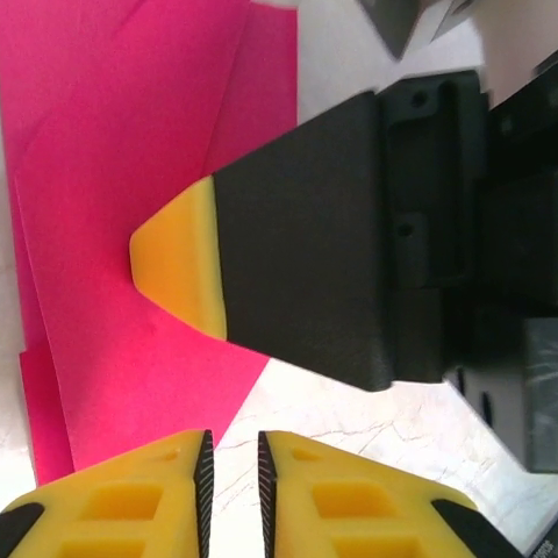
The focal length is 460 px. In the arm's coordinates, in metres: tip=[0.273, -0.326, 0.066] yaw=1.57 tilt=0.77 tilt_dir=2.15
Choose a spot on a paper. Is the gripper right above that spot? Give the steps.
Paper: pixel (141, 378)
Going straight down, the gripper lands at: (130, 396)
Gap right in the image ≈ 0.003 m
Gap up in the image ≈ 0.004 m
Image right, in the arm's axes = (cos(yaw), sin(yaw)) = (cos(1.57), sin(1.57)) = (0.001, 1.000)
Image up, in the arm's axes = (-sin(yaw), cos(yaw)) = (-1.000, 0.001)
Move = gap right · image right + gap up · image up = 0.003 · (0.001, 1.000) + 0.004 · (-1.000, 0.001) = (-0.004, 0.003) m
Target = tip + move = (0.273, -0.326) + (-0.004, 0.003) = (0.269, -0.323) m
Distance to move = √((-0.004)² + 0.003²) = 0.005 m
Lined up (within 0.02 m)? 0.005 < 0.02, so yes
